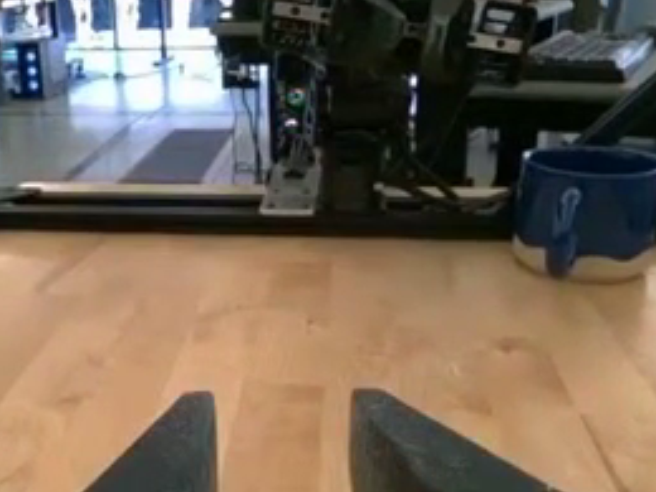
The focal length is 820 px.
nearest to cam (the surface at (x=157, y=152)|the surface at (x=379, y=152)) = surface at (x=379, y=152)
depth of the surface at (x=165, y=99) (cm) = 472.8
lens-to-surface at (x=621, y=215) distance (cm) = 63.8
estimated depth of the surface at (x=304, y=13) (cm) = 57.7
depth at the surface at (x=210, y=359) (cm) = 51.6
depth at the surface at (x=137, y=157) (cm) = 348.3
